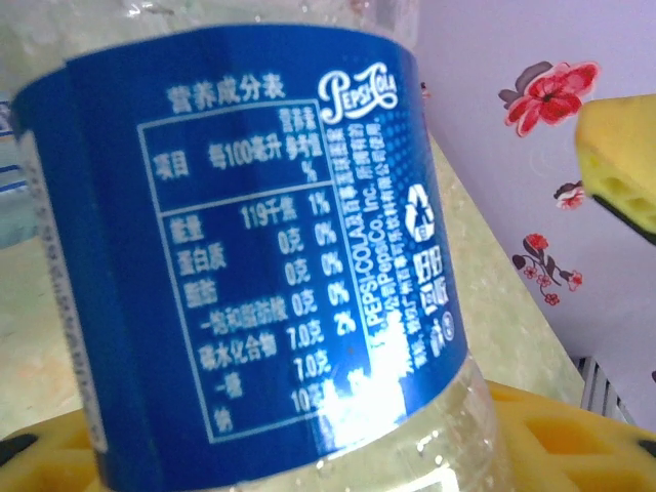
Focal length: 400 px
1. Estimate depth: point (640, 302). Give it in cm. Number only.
55.0
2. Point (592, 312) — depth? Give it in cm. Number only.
58.8
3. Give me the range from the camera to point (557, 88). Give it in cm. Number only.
52.8
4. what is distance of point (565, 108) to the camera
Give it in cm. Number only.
53.0
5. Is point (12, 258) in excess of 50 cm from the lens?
No
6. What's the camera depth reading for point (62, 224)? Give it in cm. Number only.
4.8
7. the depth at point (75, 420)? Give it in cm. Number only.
6.8
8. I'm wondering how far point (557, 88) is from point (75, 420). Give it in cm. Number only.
62.3
